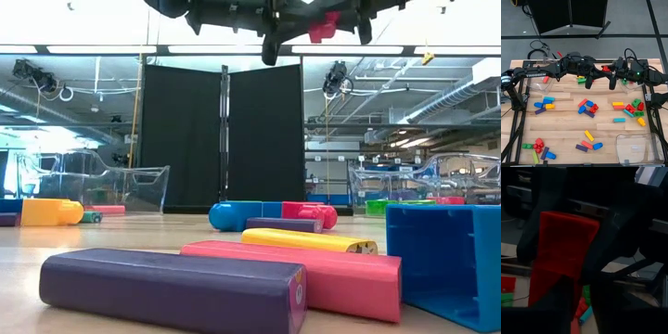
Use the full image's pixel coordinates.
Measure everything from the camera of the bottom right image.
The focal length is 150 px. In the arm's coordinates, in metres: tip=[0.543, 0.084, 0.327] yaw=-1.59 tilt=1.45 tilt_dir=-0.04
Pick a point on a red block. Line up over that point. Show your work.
Red block: at (561, 259)
Spot straight below the gripper: (583, 278)
Offset right in the picture ~ -0.019 m
Offset up in the picture ~ -0.015 m (as if seen from straight overhead; perspective puts the point's pixel above the landing spot)
Picture right, in the arm's axes = (cos(yaw), sin(yaw)) = (cos(-1.59), sin(-1.59)) = (-0.019, -1.000)
Picture up, in the arm's axes = (-sin(yaw), cos(yaw)) = (1.000, -0.019)
Move = offset right * picture right + offset up * picture up = -0.019 * (-0.019, -1.000) + (-0.015) * (1.000, -0.019) = (-0.015, 0.019) m
Target = tip + move = (0.543, 0.084) + (-0.015, 0.019) = (0.528, 0.103) m
Length of the move = sqrt((-0.015)**2 + 0.019**2) = 0.024 m
Lined up already (within 0.02 m)? 0.024 >= 0.02, so no
